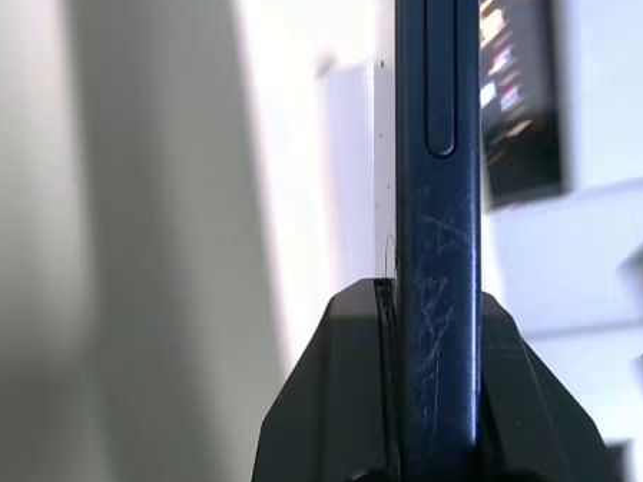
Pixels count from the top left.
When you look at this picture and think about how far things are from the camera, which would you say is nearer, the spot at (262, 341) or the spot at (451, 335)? spot at (451, 335)
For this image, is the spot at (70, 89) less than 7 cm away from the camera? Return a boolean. False
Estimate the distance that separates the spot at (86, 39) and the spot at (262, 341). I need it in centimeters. 9.9
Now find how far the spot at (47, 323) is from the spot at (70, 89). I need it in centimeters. 5.3
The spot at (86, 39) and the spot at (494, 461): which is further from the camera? spot at (86, 39)
